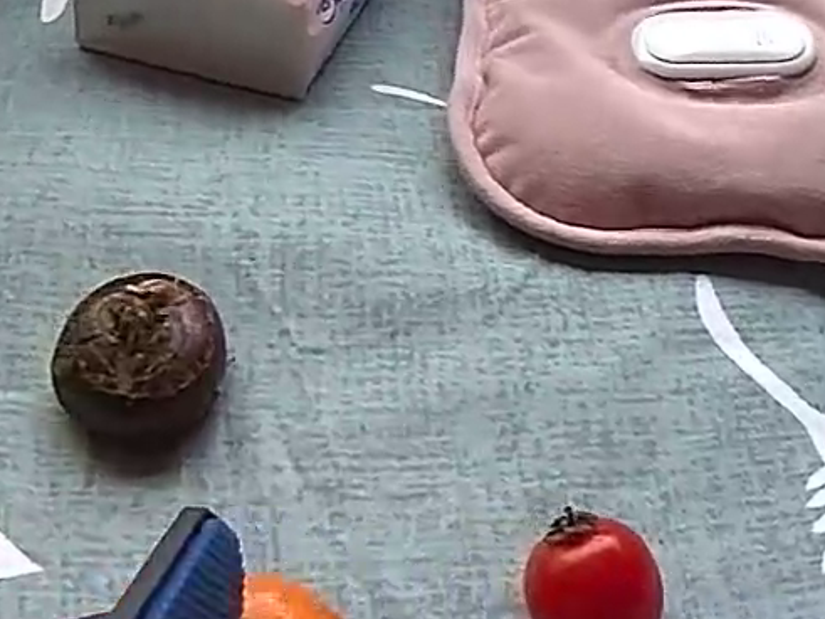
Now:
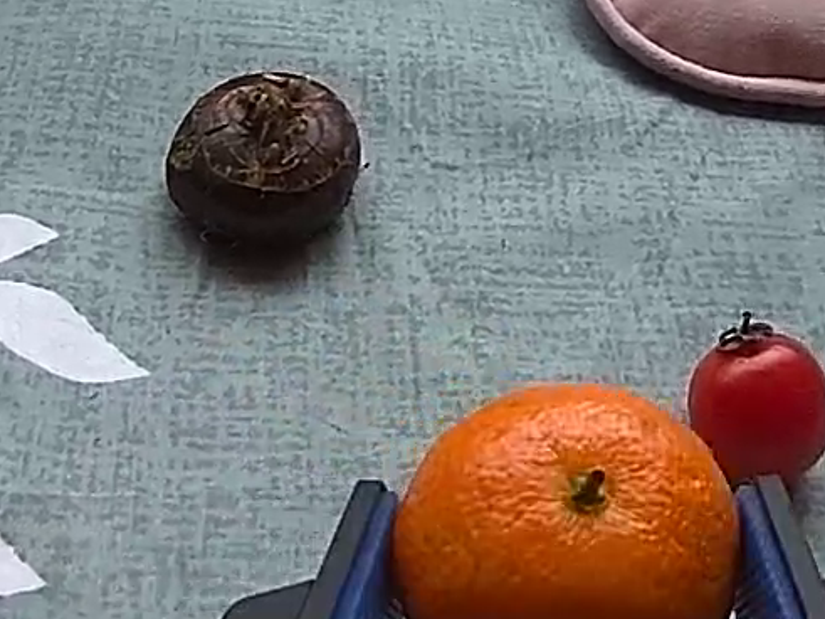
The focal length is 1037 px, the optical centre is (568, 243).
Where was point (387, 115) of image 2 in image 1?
[258, 300]
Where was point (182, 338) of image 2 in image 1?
[69, 534]
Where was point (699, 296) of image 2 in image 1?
[550, 469]
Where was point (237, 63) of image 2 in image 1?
[120, 254]
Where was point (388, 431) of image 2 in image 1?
out of view
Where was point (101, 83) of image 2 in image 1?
out of view
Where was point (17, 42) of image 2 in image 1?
out of view
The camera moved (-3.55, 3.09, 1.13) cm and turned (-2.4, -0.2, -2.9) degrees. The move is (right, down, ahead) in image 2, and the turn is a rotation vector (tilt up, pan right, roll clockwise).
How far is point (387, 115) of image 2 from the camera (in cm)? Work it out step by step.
Match in image 1: (258, 300)
Lens distortion: too large to triangulate
Depth by eye: about 25.0 cm
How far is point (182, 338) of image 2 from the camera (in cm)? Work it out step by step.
Match in image 1: (69, 534)
Lens distortion: too large to triangulate
Depth by eye: about 19.5 cm
